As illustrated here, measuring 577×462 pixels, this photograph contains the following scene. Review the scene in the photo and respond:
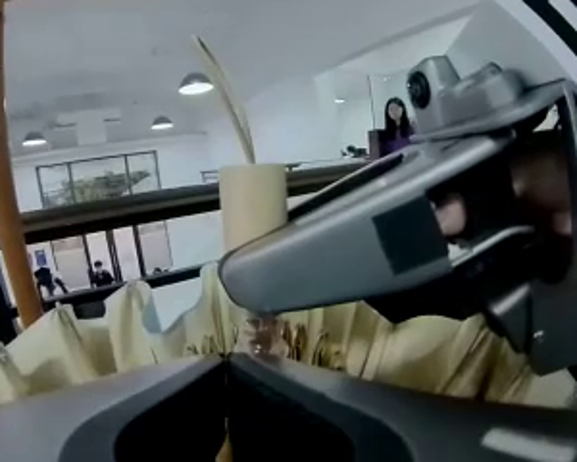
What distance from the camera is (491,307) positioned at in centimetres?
10.0

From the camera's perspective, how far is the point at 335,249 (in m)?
0.087

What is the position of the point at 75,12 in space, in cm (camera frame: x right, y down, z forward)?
(-234.4, -255.4, 227.8)

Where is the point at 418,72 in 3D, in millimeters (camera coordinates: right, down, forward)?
(62, -71, 122)

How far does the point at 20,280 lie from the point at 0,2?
34.7cm

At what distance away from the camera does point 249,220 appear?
0.110 m

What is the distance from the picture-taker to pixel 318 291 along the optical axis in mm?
91

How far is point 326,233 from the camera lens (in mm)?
87

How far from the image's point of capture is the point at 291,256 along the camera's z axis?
9.0 cm

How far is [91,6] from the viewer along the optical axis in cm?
228.4

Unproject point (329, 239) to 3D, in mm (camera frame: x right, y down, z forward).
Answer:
(12, 3, 87)

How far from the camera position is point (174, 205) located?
0.643 meters

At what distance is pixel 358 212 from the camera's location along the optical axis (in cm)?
8.3

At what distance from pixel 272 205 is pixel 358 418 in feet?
0.249

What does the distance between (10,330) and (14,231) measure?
459 millimetres
